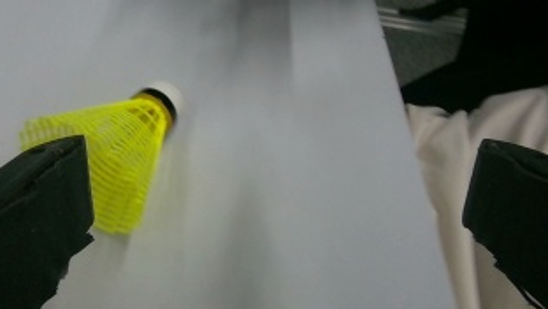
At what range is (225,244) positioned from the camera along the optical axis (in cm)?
19.5

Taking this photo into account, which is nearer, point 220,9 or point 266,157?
point 266,157

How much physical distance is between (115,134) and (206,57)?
10.8cm

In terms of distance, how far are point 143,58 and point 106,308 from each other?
153 mm

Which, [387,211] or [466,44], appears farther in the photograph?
[466,44]

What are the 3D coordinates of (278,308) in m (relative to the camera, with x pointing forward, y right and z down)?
(0.185, 0.002, 0.073)

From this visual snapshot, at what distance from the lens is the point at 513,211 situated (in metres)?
0.08

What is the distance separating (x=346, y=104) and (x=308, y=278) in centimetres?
11.8

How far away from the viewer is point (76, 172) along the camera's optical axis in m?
0.08

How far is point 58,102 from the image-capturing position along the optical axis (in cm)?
21.5

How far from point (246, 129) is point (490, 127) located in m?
0.18

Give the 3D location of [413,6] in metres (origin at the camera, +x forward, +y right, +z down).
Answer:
(1.256, 0.452, -0.484)

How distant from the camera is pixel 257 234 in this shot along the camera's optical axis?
20.1cm

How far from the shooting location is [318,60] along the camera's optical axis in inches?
10.80

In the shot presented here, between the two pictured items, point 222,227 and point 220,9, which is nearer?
point 222,227

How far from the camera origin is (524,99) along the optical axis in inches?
11.92

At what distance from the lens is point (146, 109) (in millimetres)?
183

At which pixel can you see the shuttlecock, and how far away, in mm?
(108, 151), 165 mm
